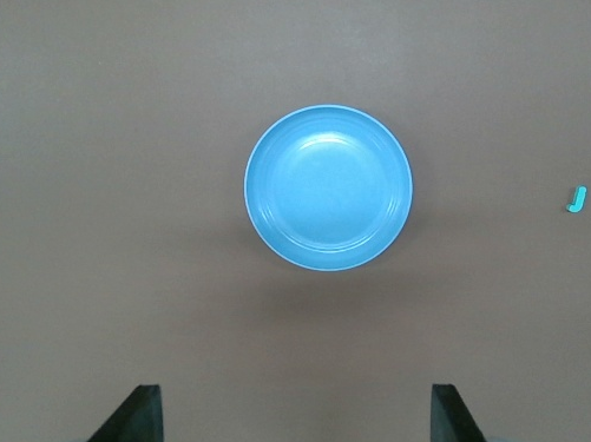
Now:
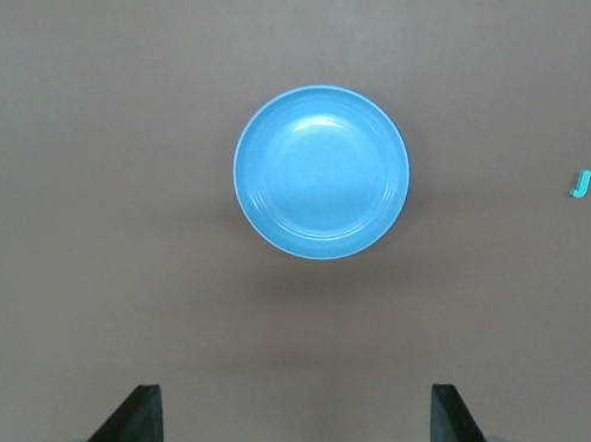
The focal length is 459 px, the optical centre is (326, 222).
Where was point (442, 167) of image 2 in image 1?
[444, 183]
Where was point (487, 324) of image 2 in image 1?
[488, 336]
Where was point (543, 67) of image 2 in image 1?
[539, 89]
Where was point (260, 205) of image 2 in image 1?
[269, 219]
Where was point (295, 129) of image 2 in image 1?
[303, 145]
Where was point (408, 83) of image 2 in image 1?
[411, 102]
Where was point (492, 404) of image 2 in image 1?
[494, 415]
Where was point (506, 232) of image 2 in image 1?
[506, 246]
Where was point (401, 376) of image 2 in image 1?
[404, 387]
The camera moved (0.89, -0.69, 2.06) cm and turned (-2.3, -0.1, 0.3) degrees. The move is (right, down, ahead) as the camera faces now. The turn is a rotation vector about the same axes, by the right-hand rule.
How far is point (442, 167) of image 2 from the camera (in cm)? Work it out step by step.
Same point in image 1: (444, 183)
Lens distortion: small
With the camera's turn undone = (444, 183) rotated by (2.3, 0.1, -0.3) degrees = (445, 164)
Shift in x = 445 - 442 = 3 px, too small to triangulate
Estimated depth: about 53.3 cm
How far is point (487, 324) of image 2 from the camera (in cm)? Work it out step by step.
Same point in image 1: (488, 336)
Lens distortion: small
With the camera's turn undone = (488, 336) rotated by (2.3, 0.1, -0.3) degrees = (488, 316)
Shift in y = 316 - 324 = -8 px, too small to triangulate
Estimated depth: about 58.2 cm
